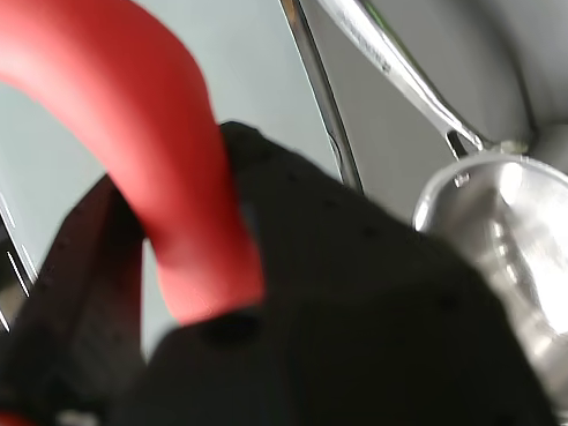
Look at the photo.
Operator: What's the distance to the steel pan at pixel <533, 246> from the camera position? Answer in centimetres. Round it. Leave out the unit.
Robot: 39
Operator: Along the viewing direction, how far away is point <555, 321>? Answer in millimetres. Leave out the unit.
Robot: 381
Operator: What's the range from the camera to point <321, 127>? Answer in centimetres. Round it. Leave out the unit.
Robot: 63
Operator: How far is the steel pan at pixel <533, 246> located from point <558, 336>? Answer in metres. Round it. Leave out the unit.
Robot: 0.09
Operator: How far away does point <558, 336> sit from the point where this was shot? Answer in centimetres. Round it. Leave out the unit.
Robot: 37
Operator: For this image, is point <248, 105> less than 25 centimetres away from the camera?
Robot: No
